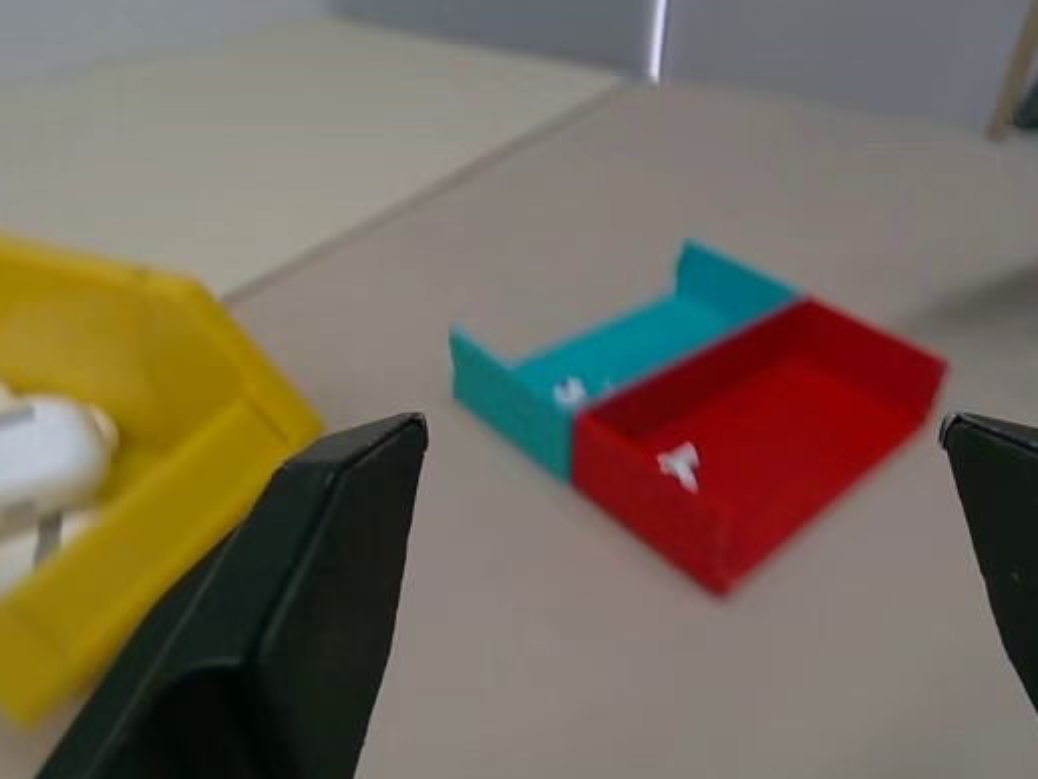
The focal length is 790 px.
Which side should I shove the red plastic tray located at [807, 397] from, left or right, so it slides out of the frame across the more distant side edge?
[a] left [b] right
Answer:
b
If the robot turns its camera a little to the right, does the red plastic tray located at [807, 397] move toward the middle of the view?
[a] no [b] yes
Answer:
b
